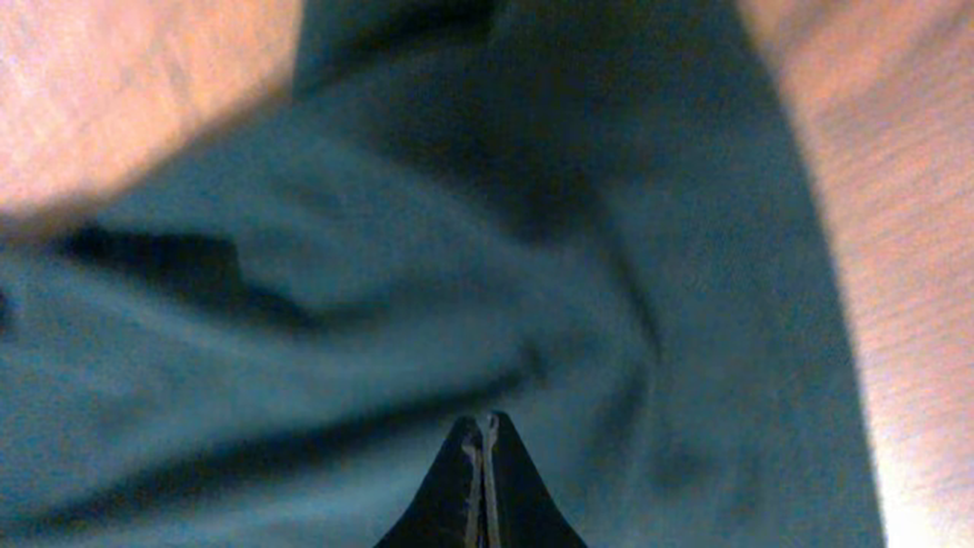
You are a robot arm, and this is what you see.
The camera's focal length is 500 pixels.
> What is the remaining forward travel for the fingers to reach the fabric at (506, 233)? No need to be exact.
Something like 6 cm.
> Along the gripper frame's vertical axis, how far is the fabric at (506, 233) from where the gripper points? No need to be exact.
The gripper should go 2 cm up.
